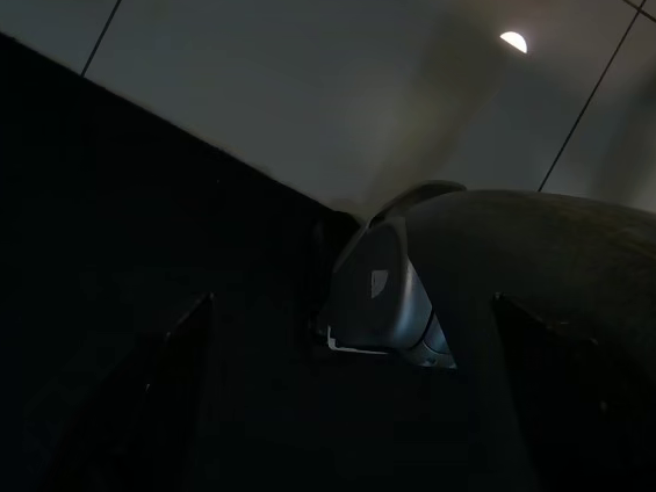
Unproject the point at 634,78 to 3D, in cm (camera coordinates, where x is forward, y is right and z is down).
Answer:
(64.6, 42.3, -23.1)

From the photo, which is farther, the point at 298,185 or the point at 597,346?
the point at 298,185

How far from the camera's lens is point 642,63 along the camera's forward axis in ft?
2.121

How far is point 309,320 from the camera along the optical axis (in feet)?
1.840

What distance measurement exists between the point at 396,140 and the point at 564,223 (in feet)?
1.556

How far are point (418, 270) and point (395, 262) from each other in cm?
3.9

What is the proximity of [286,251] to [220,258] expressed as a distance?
0.078 meters

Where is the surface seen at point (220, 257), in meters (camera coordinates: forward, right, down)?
(0.546, -0.127, 0.013)

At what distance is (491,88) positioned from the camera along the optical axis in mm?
616

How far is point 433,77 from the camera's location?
1.968 feet

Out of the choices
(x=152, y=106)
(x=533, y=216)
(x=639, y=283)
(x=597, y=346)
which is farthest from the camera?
(x=152, y=106)

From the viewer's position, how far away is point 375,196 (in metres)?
0.591

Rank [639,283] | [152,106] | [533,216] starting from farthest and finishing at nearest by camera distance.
[152,106] > [533,216] > [639,283]

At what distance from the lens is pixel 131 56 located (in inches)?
21.45

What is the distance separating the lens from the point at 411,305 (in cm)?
23.5

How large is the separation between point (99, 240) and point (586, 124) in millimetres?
647

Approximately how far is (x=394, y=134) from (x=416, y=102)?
0.050 metres

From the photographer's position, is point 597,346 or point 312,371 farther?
point 312,371

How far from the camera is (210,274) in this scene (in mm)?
543

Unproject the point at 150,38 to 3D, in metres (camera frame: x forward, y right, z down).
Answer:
(0.548, -0.211, -0.246)

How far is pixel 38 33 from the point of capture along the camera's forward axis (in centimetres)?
52.6

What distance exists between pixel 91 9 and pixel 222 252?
0.321 m

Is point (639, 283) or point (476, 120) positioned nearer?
point (639, 283)
